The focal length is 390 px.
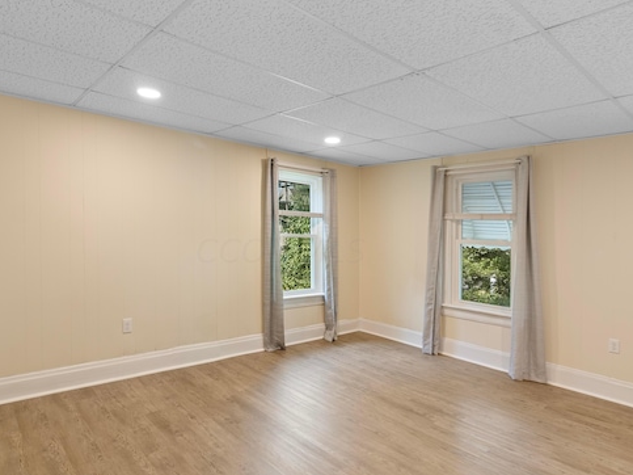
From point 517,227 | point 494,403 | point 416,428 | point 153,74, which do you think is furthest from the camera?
point 517,227

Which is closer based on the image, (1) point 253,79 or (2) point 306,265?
(1) point 253,79

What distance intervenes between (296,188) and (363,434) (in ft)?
10.7

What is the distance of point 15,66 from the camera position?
2.28m

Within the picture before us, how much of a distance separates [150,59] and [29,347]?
7.99 feet

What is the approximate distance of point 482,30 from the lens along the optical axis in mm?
1928

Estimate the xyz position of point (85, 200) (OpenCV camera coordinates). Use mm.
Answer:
(-2005, -325, 3243)

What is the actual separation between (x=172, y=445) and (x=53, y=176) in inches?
91.2

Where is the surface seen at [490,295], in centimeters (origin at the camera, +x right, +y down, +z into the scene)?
(194, 66, 462)

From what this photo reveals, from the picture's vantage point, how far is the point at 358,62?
7.41 feet

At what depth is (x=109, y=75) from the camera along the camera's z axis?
2.44 m

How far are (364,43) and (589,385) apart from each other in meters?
3.64

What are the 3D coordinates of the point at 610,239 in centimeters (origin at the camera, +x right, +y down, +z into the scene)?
(259, 2, 376)

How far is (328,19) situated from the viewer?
181cm

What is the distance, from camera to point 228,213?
14.0 ft

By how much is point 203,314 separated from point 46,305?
1463 millimetres

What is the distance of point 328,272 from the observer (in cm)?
511

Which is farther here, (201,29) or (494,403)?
(494,403)

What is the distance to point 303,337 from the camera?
5.01 m

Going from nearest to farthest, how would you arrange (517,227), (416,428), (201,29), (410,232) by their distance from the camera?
(201,29) < (416,428) < (517,227) < (410,232)

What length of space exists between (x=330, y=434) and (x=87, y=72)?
113 inches

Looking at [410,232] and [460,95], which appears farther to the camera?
[410,232]

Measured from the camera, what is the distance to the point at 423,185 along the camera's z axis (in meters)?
5.03
